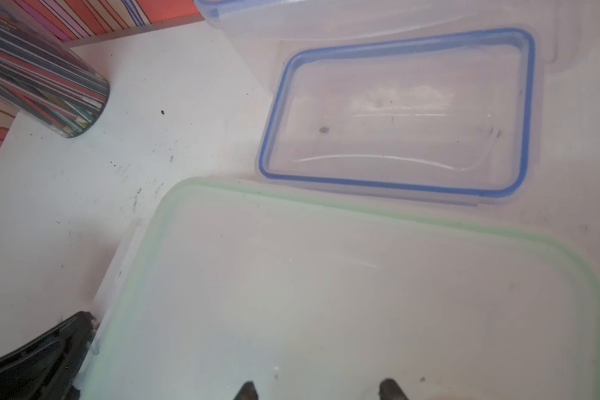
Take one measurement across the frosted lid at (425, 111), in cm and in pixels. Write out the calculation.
Physical span ≈ 18.6 cm
Edges: (274, 102), (531, 118)
Span in pixels = √((531 - 274)² + (118 - 102)²) = 257 px
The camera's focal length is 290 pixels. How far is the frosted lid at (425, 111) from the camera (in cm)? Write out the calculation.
Depth = focal length · physical span / span in pixels = 290 · 18.6 / 257 = 21.0 cm
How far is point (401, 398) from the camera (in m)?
0.083
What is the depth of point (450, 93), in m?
0.196
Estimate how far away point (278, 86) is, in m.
0.255
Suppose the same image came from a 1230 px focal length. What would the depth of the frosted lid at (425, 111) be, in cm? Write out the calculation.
Depth = focal length · physical span / span in pixels = 1230 · 18.6 / 257 = 89.0 cm
